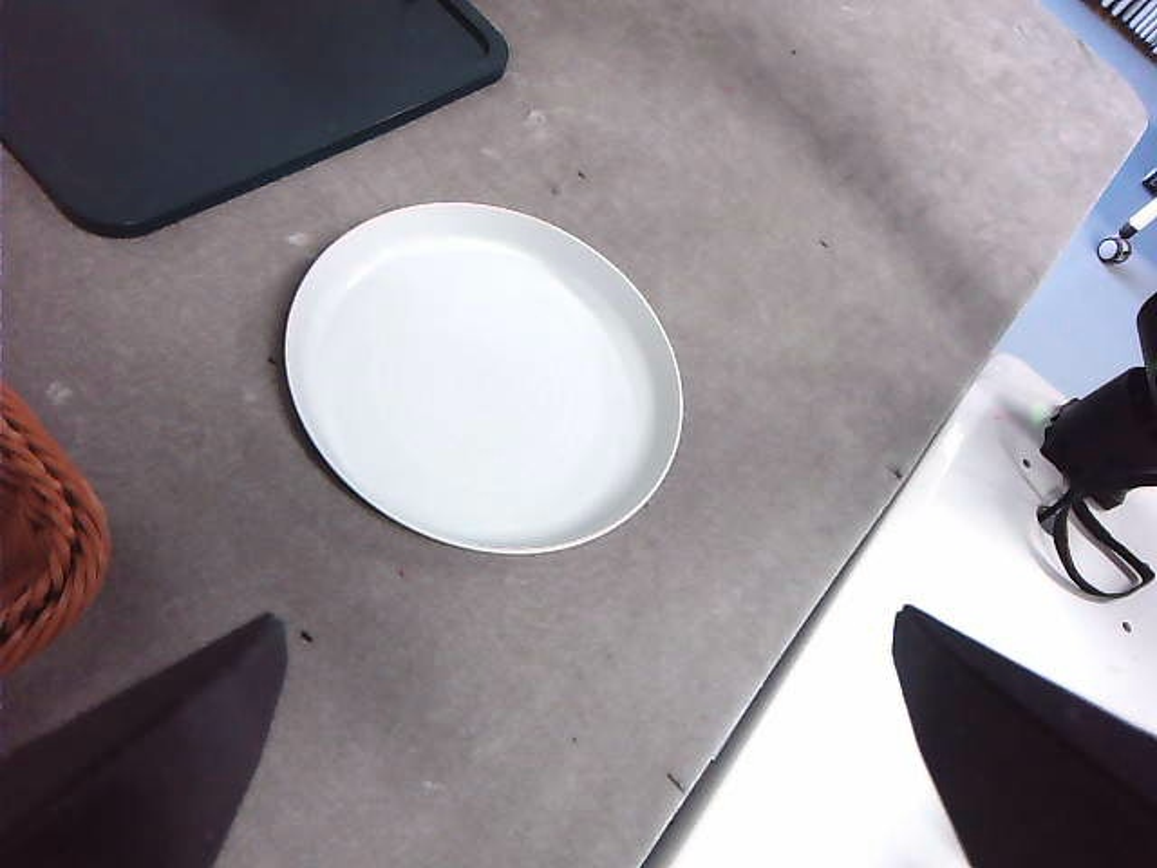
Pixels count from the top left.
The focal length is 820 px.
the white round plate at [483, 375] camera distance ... 39.4 cm
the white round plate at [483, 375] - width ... 18.8 cm
